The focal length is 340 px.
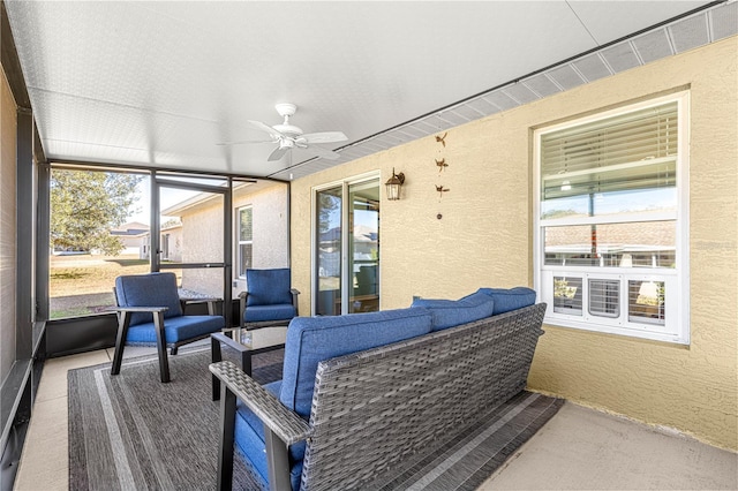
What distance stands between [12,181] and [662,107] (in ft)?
15.5

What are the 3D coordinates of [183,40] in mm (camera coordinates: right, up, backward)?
(-1071, 1185, -1996)

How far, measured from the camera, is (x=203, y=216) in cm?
534

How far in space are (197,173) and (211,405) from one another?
12.5 feet

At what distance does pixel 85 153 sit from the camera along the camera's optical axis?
13.5 feet

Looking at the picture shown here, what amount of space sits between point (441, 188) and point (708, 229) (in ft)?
6.69

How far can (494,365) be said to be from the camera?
2.08m

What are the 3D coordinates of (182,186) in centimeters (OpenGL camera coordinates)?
(-272, 87, -504)

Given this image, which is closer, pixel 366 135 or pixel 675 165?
pixel 675 165

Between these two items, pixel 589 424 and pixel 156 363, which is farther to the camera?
pixel 156 363

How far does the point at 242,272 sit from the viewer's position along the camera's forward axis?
579cm

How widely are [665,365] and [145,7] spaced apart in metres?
3.66

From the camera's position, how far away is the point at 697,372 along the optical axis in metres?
2.12

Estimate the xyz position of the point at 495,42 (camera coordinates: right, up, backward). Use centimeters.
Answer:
(75, 121, -205)

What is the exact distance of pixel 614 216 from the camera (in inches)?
99.9

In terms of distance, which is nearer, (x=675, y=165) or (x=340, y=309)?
(x=675, y=165)

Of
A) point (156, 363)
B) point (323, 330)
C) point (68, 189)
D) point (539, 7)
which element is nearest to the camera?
point (323, 330)

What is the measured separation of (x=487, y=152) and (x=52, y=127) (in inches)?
161

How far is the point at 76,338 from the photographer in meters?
4.11

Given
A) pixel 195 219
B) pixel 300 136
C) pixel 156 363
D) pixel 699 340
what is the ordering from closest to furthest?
1. pixel 699 340
2. pixel 300 136
3. pixel 156 363
4. pixel 195 219

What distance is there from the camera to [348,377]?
49.0 inches

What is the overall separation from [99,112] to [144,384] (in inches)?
94.0

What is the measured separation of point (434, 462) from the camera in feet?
6.27
